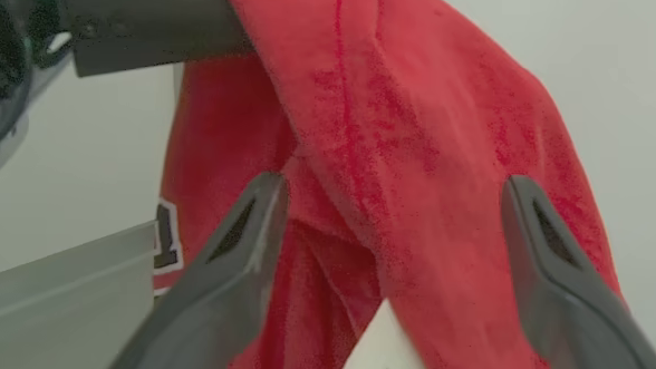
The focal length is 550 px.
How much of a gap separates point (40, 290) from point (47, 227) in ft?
0.356

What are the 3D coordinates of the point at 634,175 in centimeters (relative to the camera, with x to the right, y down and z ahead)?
(33.4, -0.9, 55.9)

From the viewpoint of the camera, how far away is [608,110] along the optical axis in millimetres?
561

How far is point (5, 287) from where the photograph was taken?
2.567 ft

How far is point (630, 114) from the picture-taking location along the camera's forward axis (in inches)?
21.42

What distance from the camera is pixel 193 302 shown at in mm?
81

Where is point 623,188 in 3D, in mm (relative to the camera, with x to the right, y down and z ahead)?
(329, 6, 573)

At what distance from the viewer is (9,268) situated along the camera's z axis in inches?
30.56

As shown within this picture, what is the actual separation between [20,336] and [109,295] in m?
0.141

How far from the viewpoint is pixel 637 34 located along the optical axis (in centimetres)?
51.7

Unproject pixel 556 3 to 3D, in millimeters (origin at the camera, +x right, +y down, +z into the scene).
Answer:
(254, -203, 574)

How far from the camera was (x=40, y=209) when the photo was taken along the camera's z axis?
2.551ft

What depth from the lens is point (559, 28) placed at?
0.580 m

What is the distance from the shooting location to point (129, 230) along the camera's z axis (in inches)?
36.67

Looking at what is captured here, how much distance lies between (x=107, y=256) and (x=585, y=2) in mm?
794
